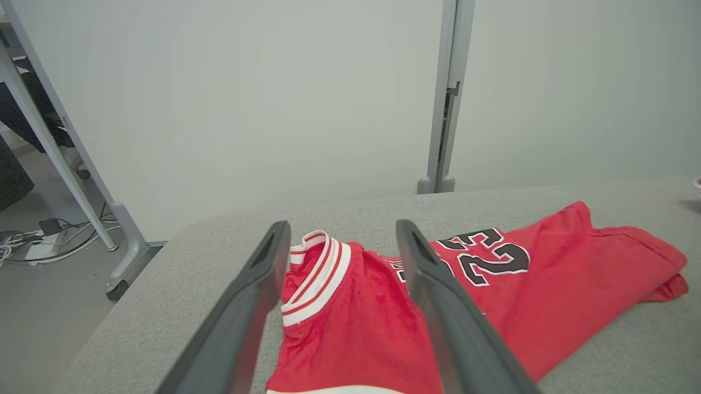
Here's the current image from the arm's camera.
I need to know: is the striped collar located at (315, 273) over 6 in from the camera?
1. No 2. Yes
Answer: 2. Yes
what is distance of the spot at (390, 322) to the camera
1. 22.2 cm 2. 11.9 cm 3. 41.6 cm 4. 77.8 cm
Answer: 1. 22.2 cm
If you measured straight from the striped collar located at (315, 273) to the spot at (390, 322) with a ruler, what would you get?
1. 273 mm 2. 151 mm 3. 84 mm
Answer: 3. 84 mm
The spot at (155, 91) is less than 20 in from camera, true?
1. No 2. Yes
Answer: 1. No
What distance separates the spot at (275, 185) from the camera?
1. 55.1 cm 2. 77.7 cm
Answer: 2. 77.7 cm
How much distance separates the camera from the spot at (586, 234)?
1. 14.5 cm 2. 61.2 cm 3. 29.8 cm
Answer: 3. 29.8 cm
